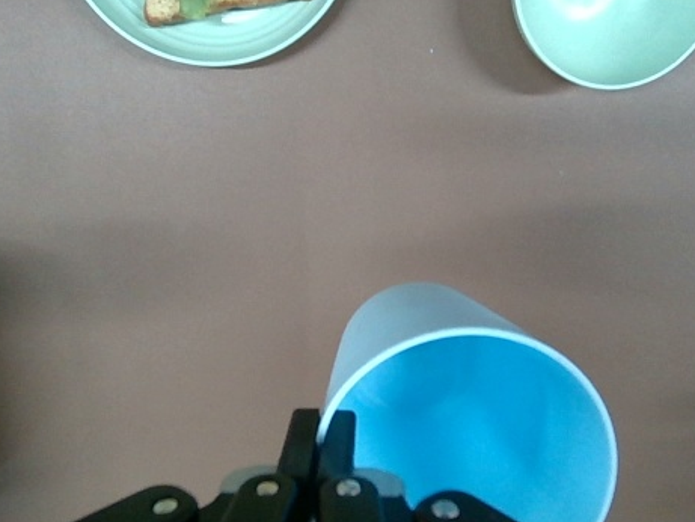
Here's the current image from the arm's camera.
### What is the distance between the camera and the cup seen at (475, 441)?
~21 centimeters

### How far would I have to move to get from point (649, 221) to the cup seen at (475, 441) in a straight line?
~33 centimeters

### What distance separates point (52, 79) from the camera?
~41 centimeters

